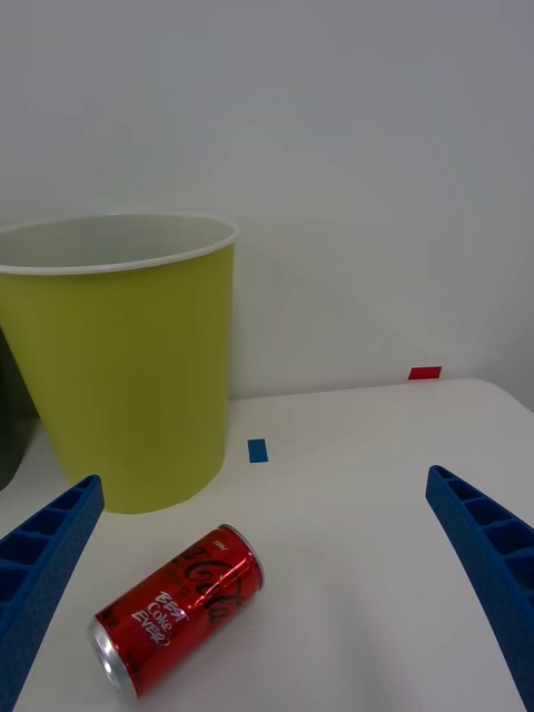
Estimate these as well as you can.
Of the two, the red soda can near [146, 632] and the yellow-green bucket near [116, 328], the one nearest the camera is the red soda can.
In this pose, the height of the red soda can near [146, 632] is 5.2 cm.
